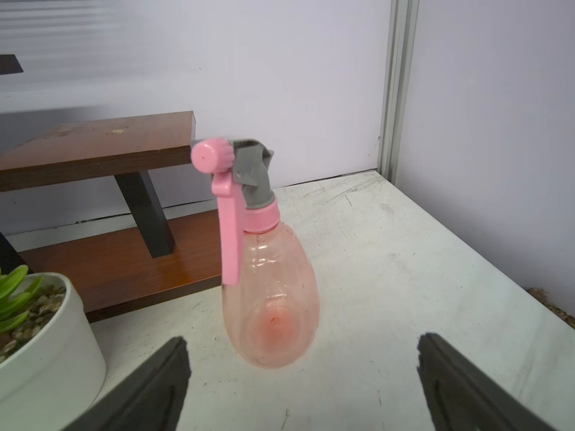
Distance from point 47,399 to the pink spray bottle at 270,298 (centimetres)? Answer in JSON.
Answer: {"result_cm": 16.3}
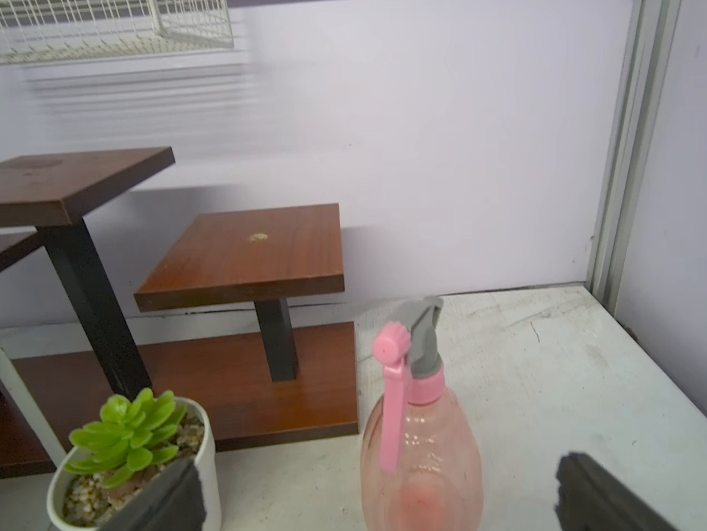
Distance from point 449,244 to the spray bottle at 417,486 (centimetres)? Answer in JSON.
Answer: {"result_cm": 33.2}
